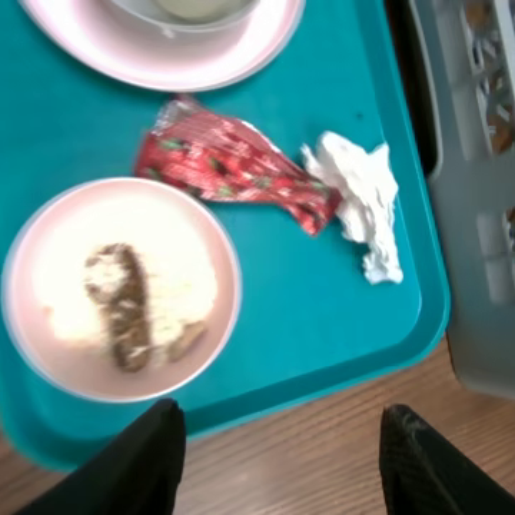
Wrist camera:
Input: Someone wants to drag the napkin @ (x=355, y=170) to the red Apollo wrapper. Do they drag it right or left in the picture?
Output: Left
Input: Taking the bowl @ (x=77, y=369) as the fixed target, in which direction, right or left, must the napkin @ (x=355, y=170) travel within the frame?
Output: Left
Input: Say whether the bowl @ (x=77, y=369) appears up or down from the napkin @ (x=355, y=170) in the image.
Output: Down
Input: Is the bowl @ (x=77, y=369) located up or down from the red Apollo wrapper, as seen in the picture?
Output: Down
